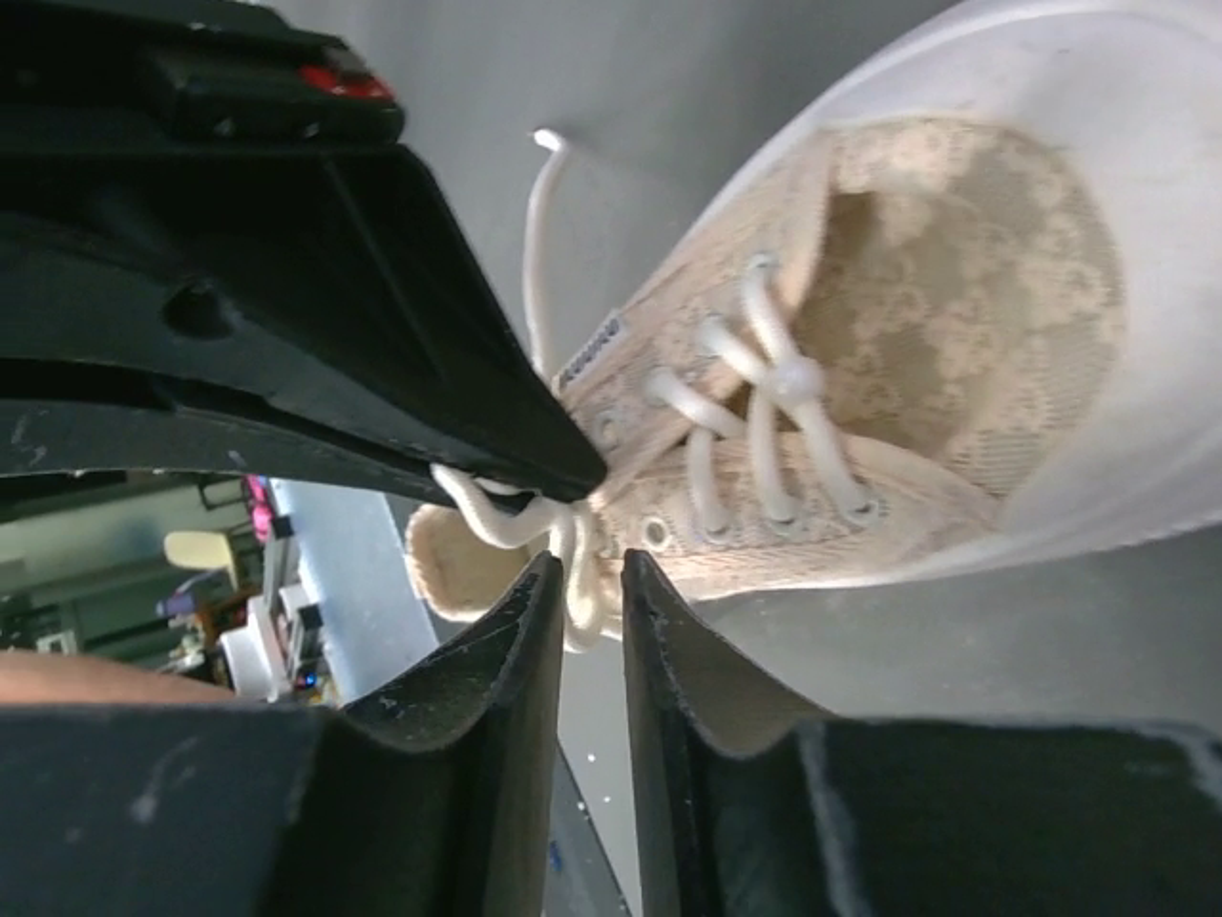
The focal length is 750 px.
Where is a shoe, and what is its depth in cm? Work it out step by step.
Location: (923, 348)
Endpoints: (786, 129), (871, 583)
Span in the image = sqrt((871 - 786)^2 + (583 - 129)^2) = 462 px
Physical span: about 8.7 cm
Distance = focal length * physical span / span in the image = 750 * 8.7 / 462 = 14.1 cm
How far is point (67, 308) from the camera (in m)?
0.097
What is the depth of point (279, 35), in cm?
12.7
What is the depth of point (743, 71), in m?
0.200
